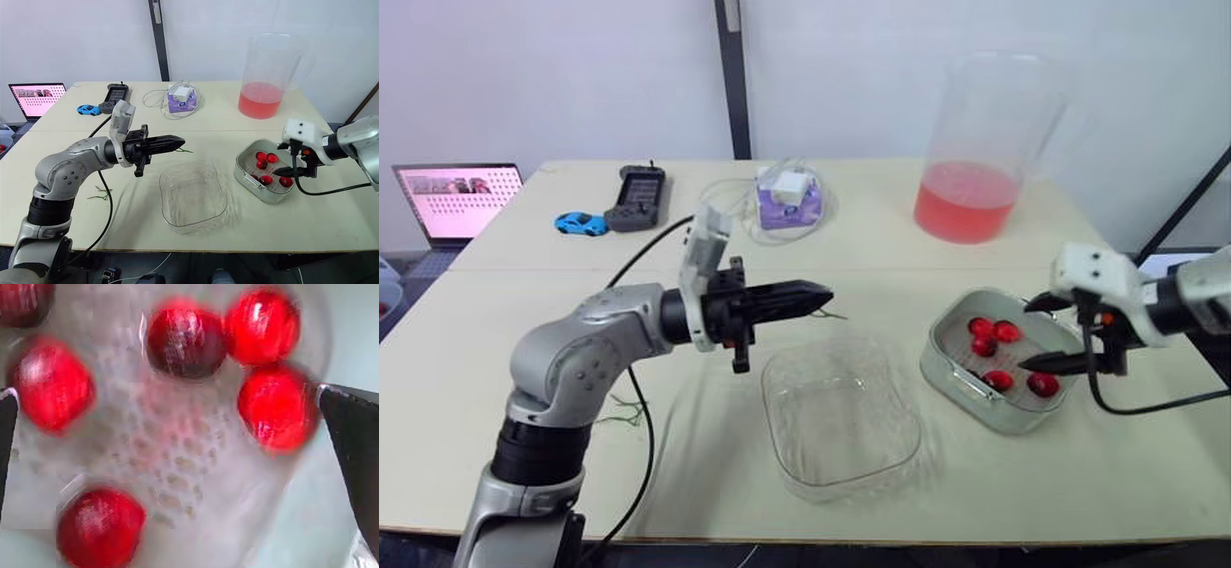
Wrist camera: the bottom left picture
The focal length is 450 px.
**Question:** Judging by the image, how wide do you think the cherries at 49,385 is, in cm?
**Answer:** around 2.8 centimetres

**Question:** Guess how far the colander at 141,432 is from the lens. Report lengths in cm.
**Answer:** around 17.4 centimetres

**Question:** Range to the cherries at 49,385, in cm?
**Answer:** around 15.0 centimetres

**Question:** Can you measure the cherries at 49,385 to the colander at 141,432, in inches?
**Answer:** around 1.7 inches

